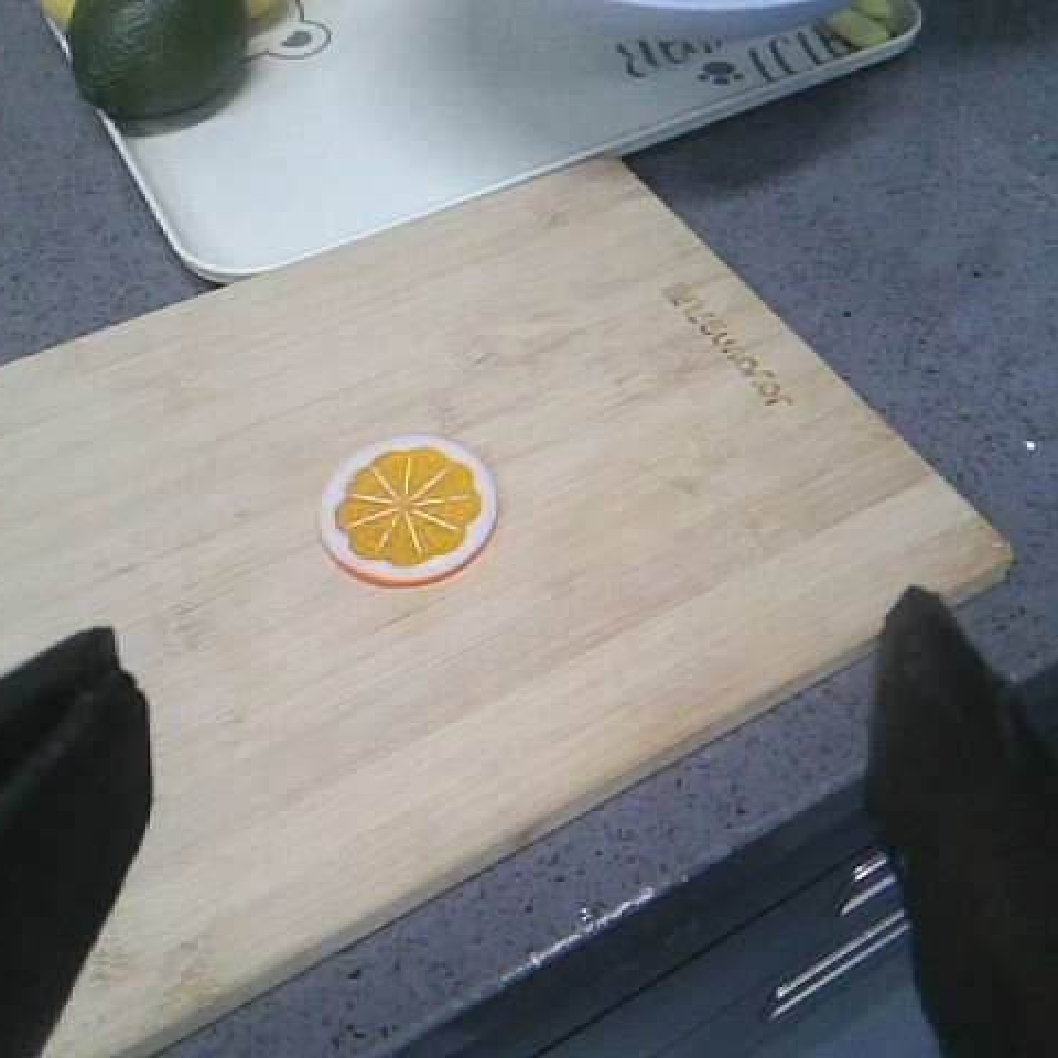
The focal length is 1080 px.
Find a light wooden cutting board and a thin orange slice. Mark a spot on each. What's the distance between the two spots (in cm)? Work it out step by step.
Light wooden cutting board: pixel (713, 534), depth ~ 34.2 cm
Thin orange slice: pixel (408, 508), depth ~ 34.6 cm
Offset across the image ~ 9.7 cm
Depth offset = 34.6 - 34.2 = 0.4 cm
Distance = sqrt(offset across the image**2 + depth offset**2) = sqrt(9.7**2 + 0.4**2) = 9.7 cm
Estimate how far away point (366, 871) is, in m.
0.280
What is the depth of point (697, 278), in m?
0.412
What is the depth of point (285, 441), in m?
0.368
